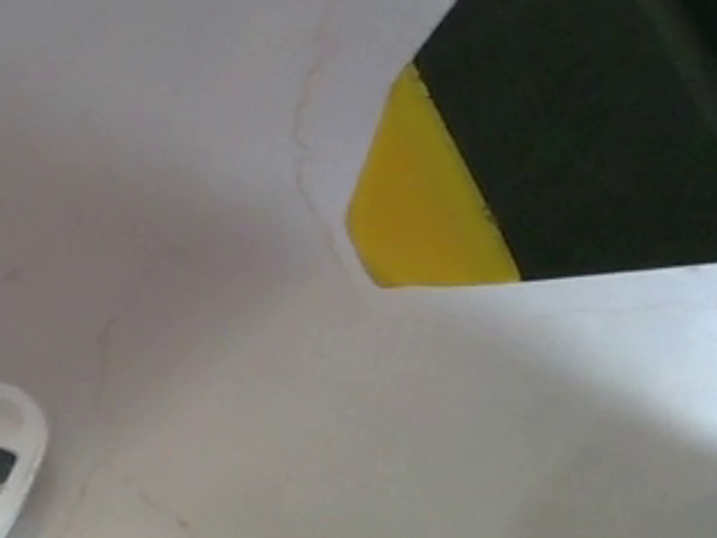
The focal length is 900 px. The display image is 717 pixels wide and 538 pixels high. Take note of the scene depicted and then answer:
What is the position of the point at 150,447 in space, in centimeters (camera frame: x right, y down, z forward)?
(-7.1, 6.1, 30.1)

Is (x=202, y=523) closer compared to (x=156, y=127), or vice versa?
(x=202, y=523)

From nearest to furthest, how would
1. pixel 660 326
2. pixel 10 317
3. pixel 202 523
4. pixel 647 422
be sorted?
pixel 202 523 → pixel 10 317 → pixel 647 422 → pixel 660 326

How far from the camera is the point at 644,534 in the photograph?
0.34 metres

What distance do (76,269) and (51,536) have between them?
10.7 centimetres

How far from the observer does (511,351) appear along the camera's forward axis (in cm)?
37.4

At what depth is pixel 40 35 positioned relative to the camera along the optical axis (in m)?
0.41

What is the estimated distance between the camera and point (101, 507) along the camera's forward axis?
283 mm

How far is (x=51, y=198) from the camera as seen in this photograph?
0.35m

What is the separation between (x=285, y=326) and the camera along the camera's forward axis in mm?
349

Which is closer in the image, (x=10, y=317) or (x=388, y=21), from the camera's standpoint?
(x=10, y=317)

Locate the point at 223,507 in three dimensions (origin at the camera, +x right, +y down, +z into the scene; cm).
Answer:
(-4.5, 8.0, 29.6)

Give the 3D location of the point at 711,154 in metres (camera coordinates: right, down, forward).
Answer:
(0.044, -0.014, 0.118)

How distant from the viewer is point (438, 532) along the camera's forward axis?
0.31 metres

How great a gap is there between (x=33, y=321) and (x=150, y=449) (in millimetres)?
66

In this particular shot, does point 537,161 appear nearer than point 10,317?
Yes

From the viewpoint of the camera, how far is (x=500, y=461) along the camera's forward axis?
1.114ft

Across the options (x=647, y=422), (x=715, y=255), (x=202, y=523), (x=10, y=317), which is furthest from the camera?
(x=647, y=422)

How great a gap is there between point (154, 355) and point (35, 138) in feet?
0.38

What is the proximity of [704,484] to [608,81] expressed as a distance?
11.11 inches

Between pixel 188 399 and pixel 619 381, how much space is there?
0.590ft

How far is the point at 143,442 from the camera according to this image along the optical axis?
0.30 meters
